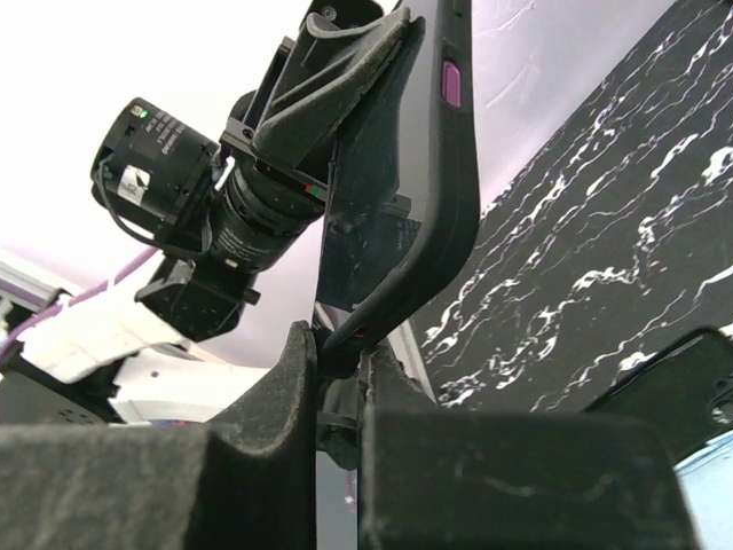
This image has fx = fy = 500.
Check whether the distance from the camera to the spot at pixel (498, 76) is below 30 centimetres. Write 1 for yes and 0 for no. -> 0
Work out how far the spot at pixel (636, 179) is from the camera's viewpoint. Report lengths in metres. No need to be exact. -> The depth of the spot at pixel (636, 179) is 0.49 metres.
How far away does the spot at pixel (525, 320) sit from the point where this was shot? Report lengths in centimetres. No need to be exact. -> The spot at pixel (525, 320) sits 52 centimetres from the camera.
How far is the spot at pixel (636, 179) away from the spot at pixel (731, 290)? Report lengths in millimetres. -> The 3D distance between the spot at pixel (636, 179) and the spot at pixel (731, 290) comes to 175 millimetres.
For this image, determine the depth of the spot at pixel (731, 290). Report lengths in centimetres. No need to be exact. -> Measured from the camera, the spot at pixel (731, 290) is 36 centimetres away.
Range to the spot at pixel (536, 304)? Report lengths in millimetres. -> The spot at pixel (536, 304) has a depth from the camera of 515 millimetres.
